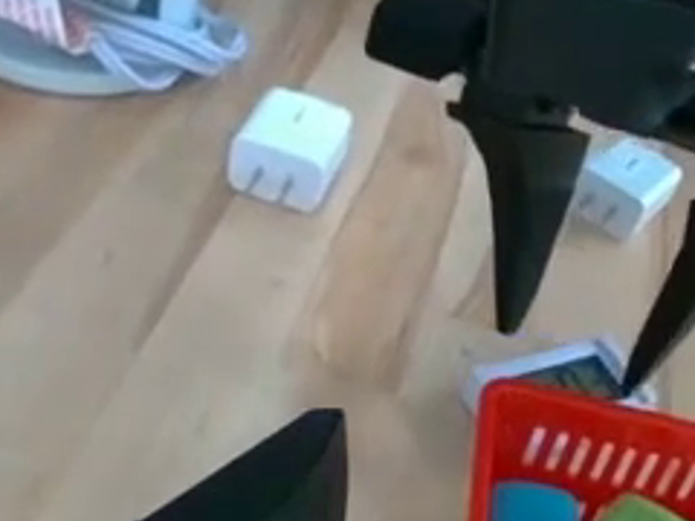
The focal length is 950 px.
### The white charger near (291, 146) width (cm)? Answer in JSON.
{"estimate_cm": 4}

